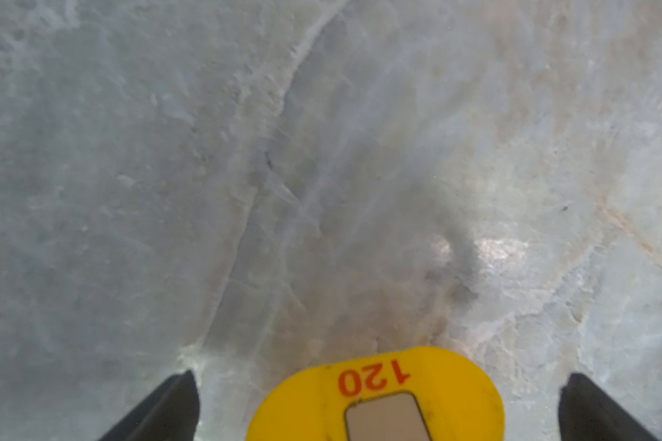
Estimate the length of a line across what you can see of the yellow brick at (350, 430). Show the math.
Physical size: about 5.9 cm
Edges: (249, 430), (503, 430)
Size in pixels = 503 - 249 = 254 px
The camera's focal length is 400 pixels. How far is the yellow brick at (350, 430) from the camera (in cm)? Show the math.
Depth = focal length * physical size / size in pixels = 400 * 5.9 / 254 = 9.3 cm
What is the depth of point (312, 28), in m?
0.091
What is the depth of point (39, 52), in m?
0.083
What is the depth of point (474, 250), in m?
0.114
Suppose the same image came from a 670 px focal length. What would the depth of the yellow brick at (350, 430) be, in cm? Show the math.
Depth = focal length * physical size / size in pixels = 670 * 5.9 / 254 = 15.6 cm
